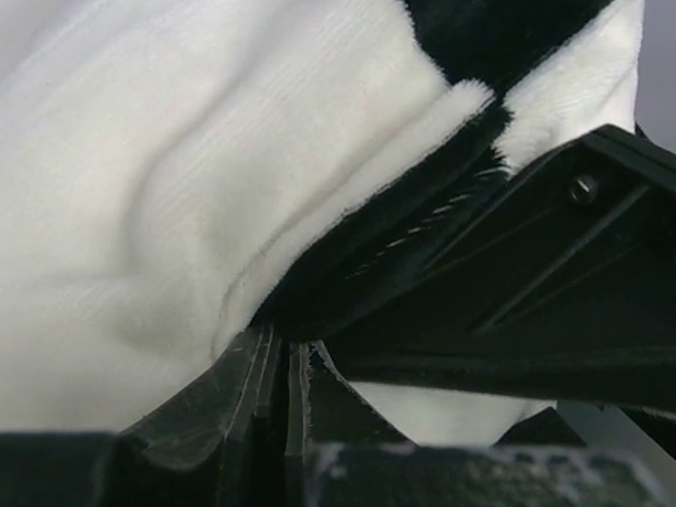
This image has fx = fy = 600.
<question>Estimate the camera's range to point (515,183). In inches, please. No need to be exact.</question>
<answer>6 inches</answer>
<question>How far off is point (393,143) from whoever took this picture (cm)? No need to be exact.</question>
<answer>17 centimeters</answer>
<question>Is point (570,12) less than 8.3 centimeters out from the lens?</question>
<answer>No</answer>
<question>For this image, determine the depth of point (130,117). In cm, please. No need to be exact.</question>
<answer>19 centimeters</answer>
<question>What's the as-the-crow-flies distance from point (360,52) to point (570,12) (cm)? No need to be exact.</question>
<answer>6 centimeters</answer>
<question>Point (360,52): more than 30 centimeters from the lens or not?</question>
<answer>No</answer>
